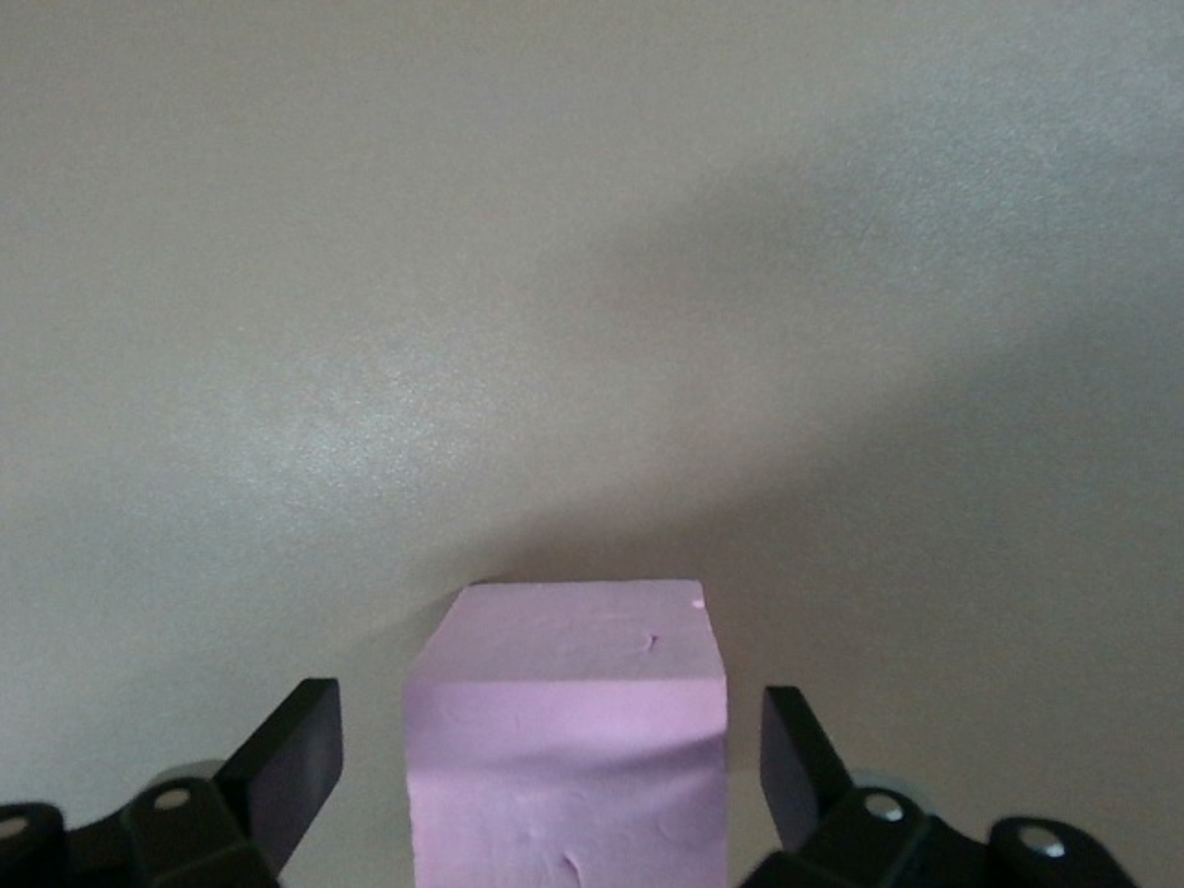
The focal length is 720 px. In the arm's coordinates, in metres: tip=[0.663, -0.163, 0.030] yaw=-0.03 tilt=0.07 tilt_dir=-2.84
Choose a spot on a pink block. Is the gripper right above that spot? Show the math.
Pink block: at (565, 703)
Spot straight below the gripper: (552, 723)
Gap right in the picture ≈ 0.006 m
Gap up in the picture ≈ 0.018 m
Picture right, in the arm's axes = (cos(yaw), sin(yaw)) = (cos(-0.03), sin(-0.03)) = (1.000, -0.030)
Picture up, in the arm's axes = (-sin(yaw), cos(yaw)) = (0.030, 1.000)
Move = gap right × picture right + gap up × picture up = 0.006 × (1.000, -0.030) + 0.018 × (0.030, 1.000) = (0.007, 0.018) m
Goal = tip + move = (0.663, -0.163) + (0.007, 0.018) = (0.670, -0.145) m
Length of the move = √(0.007² + 0.018²) = 0.019 m
Lined up (within 0.02 m)? 0.019 < 0.02, so yes
